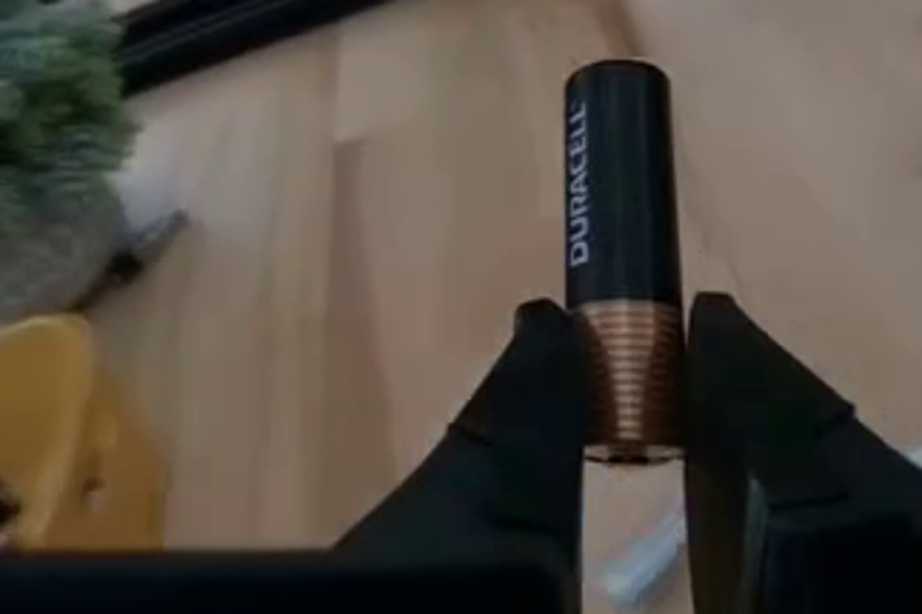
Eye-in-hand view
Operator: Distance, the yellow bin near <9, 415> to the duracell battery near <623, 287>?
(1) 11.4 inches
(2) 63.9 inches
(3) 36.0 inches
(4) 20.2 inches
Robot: (1) 11.4 inches
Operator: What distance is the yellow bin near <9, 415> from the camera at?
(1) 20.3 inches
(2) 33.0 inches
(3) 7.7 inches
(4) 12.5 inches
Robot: (4) 12.5 inches
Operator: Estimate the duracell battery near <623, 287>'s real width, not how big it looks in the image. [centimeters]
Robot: 1.3 centimeters
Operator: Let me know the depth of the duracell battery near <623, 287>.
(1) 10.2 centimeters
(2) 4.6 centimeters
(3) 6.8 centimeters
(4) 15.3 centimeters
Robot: (1) 10.2 centimeters
